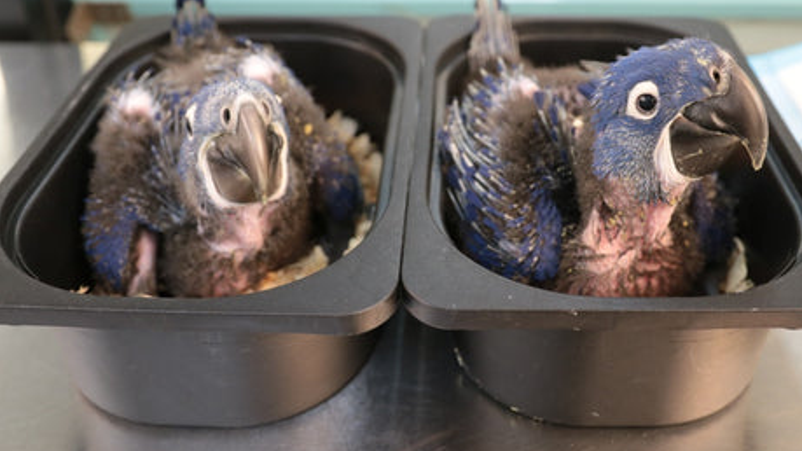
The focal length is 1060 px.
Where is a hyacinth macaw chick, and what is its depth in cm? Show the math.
Position in the image: (598, 161)
Endpoints: (441, 151), (755, 168)
Size in pixels = sqrt((755 - 441)**2 + (168 - 151)**2) = 314 px
Real size ~ 11.9 cm
Depth = focal length * real size / size in pixels = 1060 * 11.9 / 314 = 40.2 cm
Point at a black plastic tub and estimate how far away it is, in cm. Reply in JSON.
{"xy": [626, 329], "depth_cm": 35.5}
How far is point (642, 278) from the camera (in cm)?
40.9
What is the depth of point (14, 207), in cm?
41.3
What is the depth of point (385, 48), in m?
0.518
